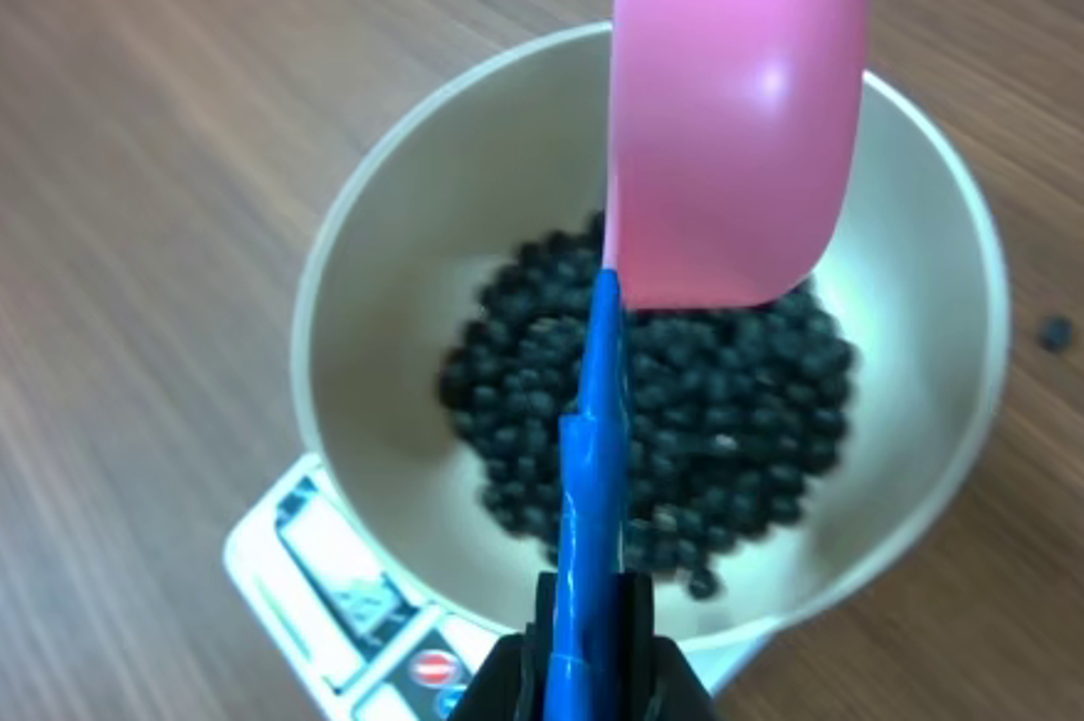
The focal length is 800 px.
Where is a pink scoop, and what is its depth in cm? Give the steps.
Pixel: (737, 8)
Edges: (610, 119), (854, 127)
Apparent span = sqrt((854 - 610)^2 + (127 - 119)^2) = 244 px
Actual span: about 3.6 cm
Depth = focal length * actual span / apparent span = 800 * 3.6 / 244 = 11.8 cm
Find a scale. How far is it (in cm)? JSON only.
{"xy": [386, 655], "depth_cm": 25.5}
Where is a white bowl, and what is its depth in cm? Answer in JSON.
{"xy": [480, 176], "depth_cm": 24.4}
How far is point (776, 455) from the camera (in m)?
0.228
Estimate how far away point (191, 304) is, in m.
0.347
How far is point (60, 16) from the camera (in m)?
0.444
